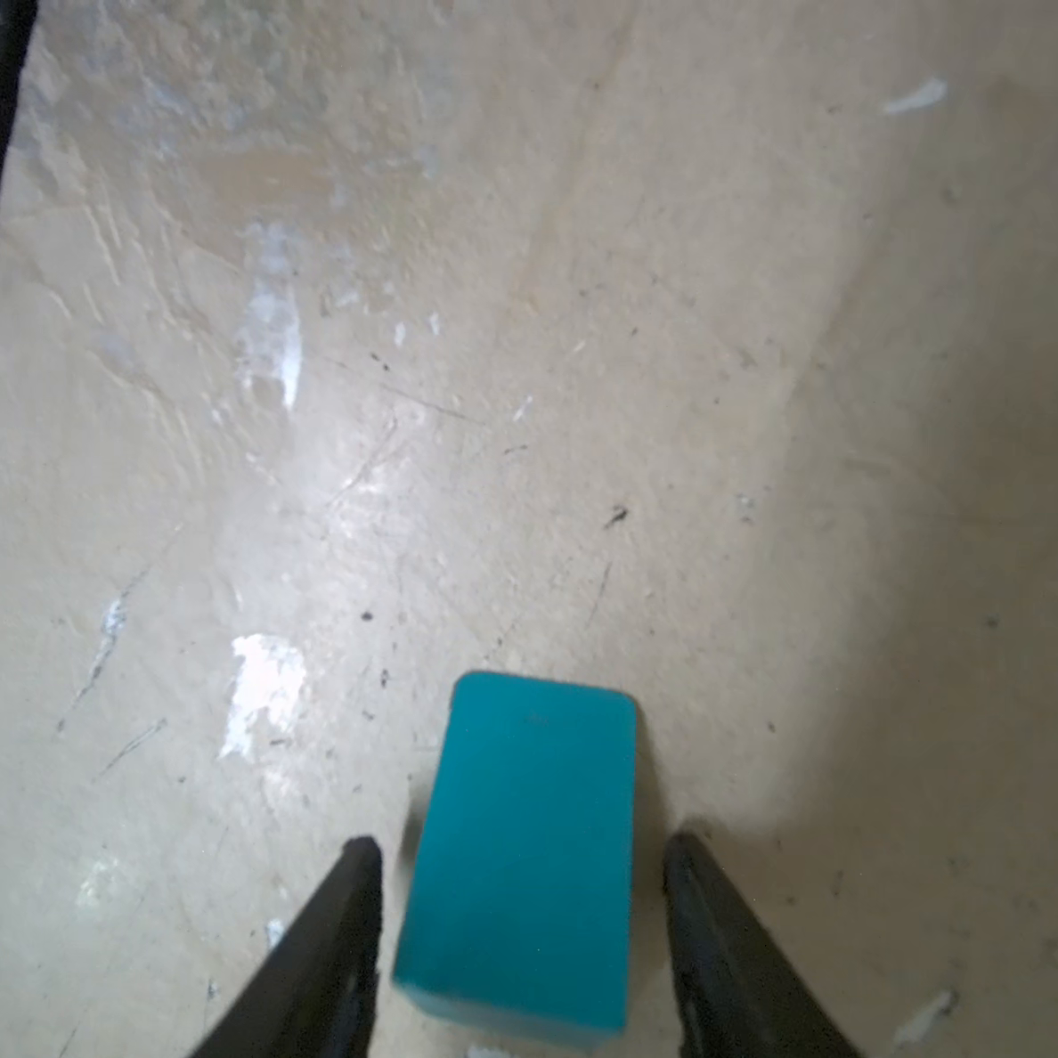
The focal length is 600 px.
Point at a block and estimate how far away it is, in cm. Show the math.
Pixel: (511, 955)
Opposite edges: (420, 841), (631, 874)
Size in the image = sqrt((631 - 420)^2 + (874 - 841)^2) = 214 px
Actual size ≈ 3.0 cm
Depth = focal length * actual size / size in the image = 600 * 3.0 / 214 = 8.4 cm
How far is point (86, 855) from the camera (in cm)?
11.3
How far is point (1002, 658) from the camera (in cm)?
9.1
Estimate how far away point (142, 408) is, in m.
0.105
